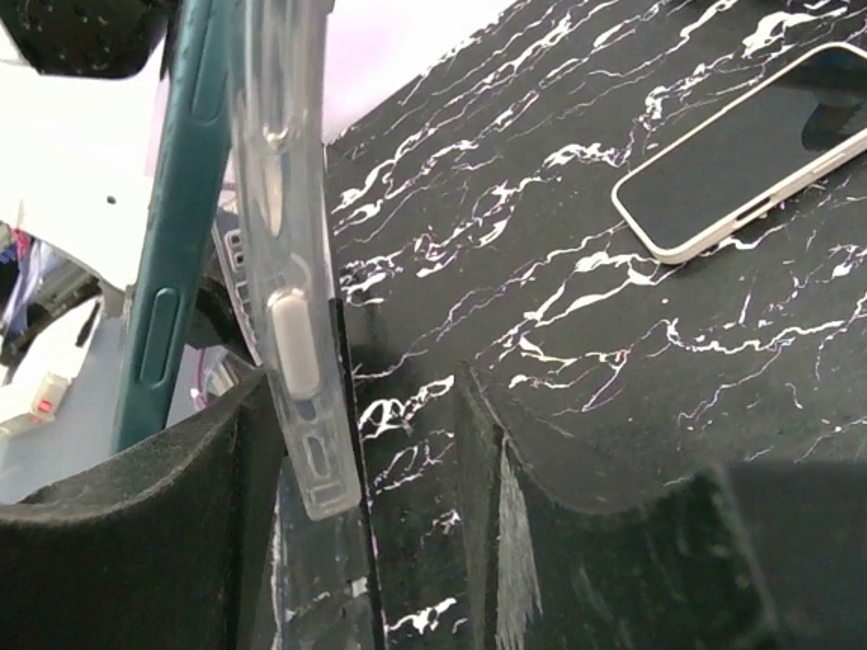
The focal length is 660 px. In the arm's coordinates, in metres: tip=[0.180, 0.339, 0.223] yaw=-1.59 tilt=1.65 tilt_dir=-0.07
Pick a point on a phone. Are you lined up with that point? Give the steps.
Phone: at (839, 100)
Going straight down, the gripper lands at: (665, 623)
Offset right in the picture ≈ 0.170 m
Offset up in the picture ≈ 0.221 m
Picture right, in the arm's axes = (cos(yaw), sin(yaw)) = (cos(-1.59), sin(-1.59)) = (-0.019, -1.000)
Picture up, in the arm's axes = (-sin(yaw), cos(yaw)) = (1.000, -0.019)
Move = offset right * picture right + offset up * picture up = 0.170 * (-0.019, -1.000) + 0.221 * (1.000, -0.019) = (0.218, -0.174) m
Goal = tip + move = (0.180, 0.339) + (0.218, -0.174) = (0.398, 0.165) m
Length of the move = sqrt(0.218^2 + (-0.174)^2) = 0.279 m
Lined up (within 0.02 m)? 0.279 >= 0.02, so no
